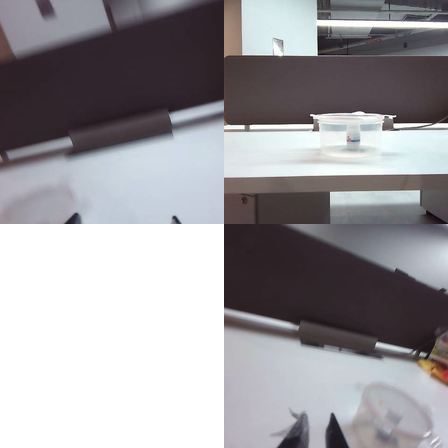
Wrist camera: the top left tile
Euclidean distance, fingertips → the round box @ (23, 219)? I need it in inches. ~17.2 inches
